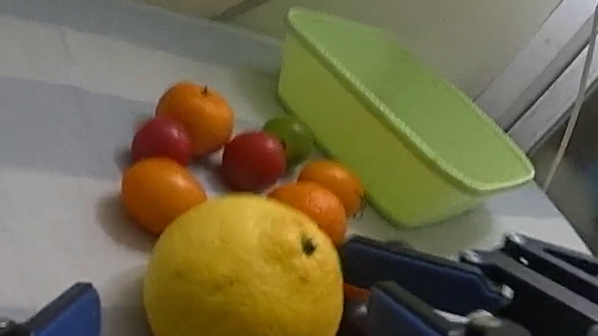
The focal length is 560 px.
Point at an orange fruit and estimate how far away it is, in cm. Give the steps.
Pixel: (160, 190)
Opposite edges: (127, 212), (187, 169)
Size in the image = √((187 − 127)² + (212 − 169)²) = 74 px
Real size ≈ 2.6 cm
Distance = focal length × real size / size in the image = 560 × 2.6 / 74 = 19.7 cm
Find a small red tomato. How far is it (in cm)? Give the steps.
Pixel: (251, 160)
Opposite edges: (221, 161), (285, 161)
Size in the image = 285 − 221 = 64 px
Real size ≈ 2.8 cm
Distance = focal length × real size / size in the image = 560 × 2.8 / 64 = 24.5 cm
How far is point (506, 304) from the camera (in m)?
0.16
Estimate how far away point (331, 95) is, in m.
0.31
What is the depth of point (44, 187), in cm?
19.6
